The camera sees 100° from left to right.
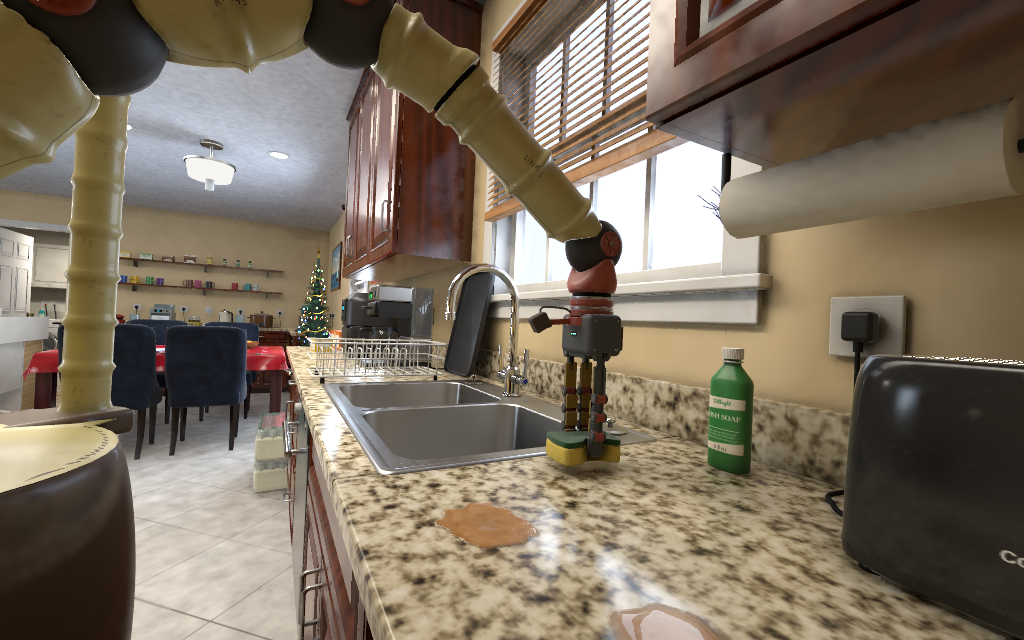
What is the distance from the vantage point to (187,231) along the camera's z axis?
234.87 inches

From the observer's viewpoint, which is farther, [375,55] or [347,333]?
[347,333]

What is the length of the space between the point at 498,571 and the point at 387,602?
9.0 cm

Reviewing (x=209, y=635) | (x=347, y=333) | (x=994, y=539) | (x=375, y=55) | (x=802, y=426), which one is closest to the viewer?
(x=994, y=539)

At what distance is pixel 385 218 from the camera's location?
176.1cm

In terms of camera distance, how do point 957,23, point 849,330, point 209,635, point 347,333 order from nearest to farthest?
point 957,23 → point 849,330 → point 209,635 → point 347,333

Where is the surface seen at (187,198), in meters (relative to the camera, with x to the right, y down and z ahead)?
(-3.870, -1.449, 5.183)

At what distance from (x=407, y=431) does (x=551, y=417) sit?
324 millimetres

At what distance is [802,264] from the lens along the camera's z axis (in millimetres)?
667

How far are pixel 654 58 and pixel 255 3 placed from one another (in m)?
0.418

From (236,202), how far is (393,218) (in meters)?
4.749

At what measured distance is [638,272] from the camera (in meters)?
1.049

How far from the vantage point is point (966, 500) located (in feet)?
1.052

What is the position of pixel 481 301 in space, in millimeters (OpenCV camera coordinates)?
(-112, -68, 1595)

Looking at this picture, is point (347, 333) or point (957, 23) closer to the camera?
point (957, 23)

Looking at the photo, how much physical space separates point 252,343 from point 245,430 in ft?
2.698

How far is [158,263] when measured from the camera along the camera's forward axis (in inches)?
229.16

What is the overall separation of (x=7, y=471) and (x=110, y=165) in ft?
1.176

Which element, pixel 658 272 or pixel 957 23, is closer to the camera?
pixel 957 23

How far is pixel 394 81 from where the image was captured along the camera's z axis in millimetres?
497

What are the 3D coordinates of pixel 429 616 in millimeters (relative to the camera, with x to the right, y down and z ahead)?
(-57, 204, 300)

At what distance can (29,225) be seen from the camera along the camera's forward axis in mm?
5218

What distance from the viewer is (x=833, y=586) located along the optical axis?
0.357 meters
